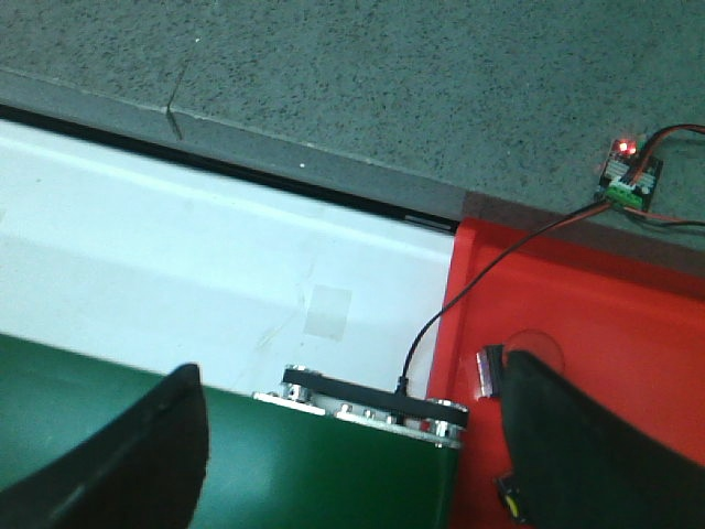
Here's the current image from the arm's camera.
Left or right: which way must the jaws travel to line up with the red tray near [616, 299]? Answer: Right
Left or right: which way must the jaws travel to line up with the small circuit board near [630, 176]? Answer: Right
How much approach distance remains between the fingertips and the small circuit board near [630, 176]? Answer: Around 24.6 cm
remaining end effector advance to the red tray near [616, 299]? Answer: Around 29.4 cm
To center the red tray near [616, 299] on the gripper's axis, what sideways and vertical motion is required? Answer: Right 20.6 cm and down 11.5 cm
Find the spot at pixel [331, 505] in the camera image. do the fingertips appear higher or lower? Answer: Higher
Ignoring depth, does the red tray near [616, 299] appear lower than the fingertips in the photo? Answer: No
